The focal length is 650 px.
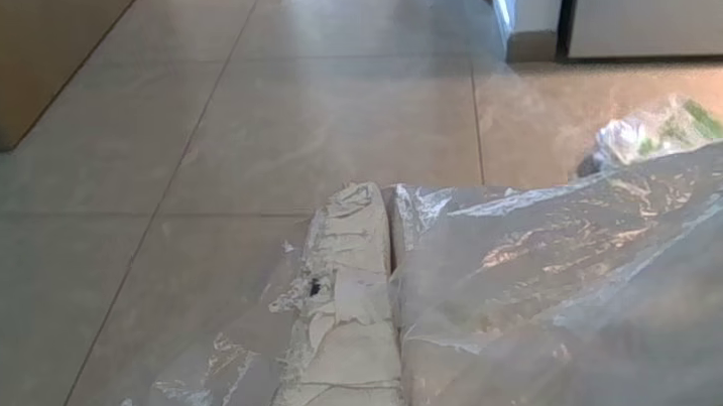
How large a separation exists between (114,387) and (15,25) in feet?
3.104

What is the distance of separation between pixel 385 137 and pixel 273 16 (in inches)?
28.04

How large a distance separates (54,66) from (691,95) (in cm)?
145.7

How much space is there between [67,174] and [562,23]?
1.133 metres

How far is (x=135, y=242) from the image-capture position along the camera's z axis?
114.8 cm

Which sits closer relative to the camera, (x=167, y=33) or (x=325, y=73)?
(x=325, y=73)

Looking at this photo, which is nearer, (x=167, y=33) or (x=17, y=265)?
(x=17, y=265)

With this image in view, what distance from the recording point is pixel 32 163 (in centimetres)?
137.1

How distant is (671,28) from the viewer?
1487 millimetres

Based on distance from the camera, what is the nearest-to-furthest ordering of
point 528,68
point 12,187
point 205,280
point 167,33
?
point 205,280 < point 12,187 < point 528,68 < point 167,33

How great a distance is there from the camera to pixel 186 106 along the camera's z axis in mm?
1518

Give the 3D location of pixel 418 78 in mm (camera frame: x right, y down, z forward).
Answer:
(130, -289, 1553)

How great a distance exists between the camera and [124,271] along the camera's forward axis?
43.01 inches

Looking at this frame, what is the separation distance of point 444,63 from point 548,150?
0.414m

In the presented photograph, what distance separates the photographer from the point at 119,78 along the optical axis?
1650mm

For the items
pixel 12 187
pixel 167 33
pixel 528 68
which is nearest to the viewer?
pixel 12 187

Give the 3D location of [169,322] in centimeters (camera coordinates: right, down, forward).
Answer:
(-30.0, 18.7, 99.4)

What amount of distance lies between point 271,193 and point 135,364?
1.414ft

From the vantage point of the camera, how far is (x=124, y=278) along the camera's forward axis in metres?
1.079

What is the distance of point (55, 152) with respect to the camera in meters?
1.401

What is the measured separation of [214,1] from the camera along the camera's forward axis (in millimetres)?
2008

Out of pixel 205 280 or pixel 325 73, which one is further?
pixel 325 73

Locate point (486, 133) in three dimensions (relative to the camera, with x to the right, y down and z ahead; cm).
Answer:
(25.1, -14.0, 136.0)
